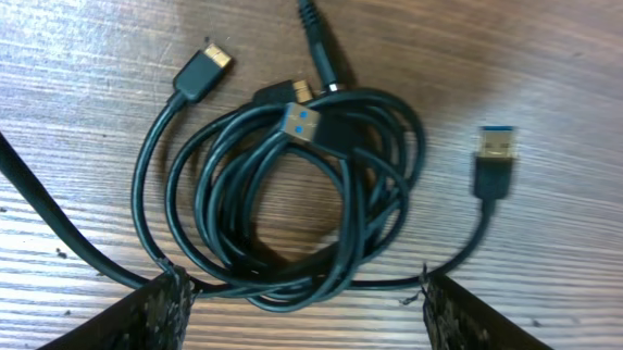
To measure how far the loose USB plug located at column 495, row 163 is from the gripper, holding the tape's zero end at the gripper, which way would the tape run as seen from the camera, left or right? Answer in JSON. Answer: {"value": "right"}
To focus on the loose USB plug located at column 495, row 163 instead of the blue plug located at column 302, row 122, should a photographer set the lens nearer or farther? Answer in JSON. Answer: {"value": "farther"}
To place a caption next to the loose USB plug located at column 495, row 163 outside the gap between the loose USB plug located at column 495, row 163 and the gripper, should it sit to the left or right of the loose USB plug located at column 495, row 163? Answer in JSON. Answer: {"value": "right"}
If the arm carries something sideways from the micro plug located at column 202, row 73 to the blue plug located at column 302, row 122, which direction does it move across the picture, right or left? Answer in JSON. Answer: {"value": "right"}
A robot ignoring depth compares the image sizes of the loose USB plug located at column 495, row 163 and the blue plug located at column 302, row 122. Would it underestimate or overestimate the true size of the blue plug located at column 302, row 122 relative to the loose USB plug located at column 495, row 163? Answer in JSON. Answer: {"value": "overestimate"}
